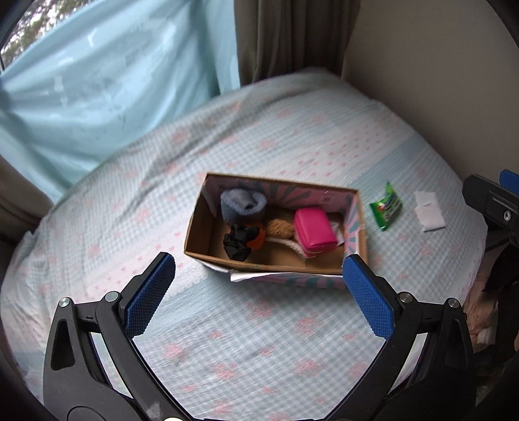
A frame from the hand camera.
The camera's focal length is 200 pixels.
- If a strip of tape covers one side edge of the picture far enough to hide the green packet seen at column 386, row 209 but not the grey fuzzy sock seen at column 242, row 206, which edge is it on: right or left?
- Right
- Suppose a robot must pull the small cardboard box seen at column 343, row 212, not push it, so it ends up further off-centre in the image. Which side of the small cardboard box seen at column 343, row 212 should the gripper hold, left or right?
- Right
